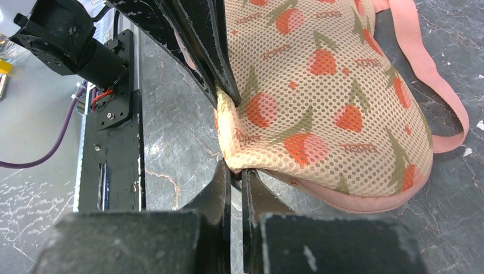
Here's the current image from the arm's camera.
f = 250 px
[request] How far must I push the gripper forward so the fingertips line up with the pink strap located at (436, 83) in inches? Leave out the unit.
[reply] 3.8
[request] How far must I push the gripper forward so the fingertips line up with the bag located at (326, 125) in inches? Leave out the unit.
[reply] 0.6
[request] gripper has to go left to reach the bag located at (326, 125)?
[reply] No.
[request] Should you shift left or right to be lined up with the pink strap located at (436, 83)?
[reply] right
